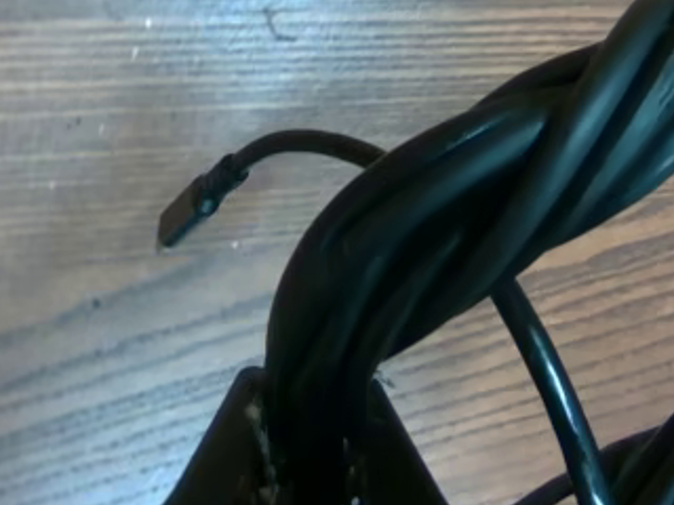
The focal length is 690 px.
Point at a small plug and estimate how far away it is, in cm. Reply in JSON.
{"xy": [196, 205], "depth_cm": 23.4}
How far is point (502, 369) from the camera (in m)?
0.27
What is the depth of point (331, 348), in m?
0.08
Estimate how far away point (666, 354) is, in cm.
28.1
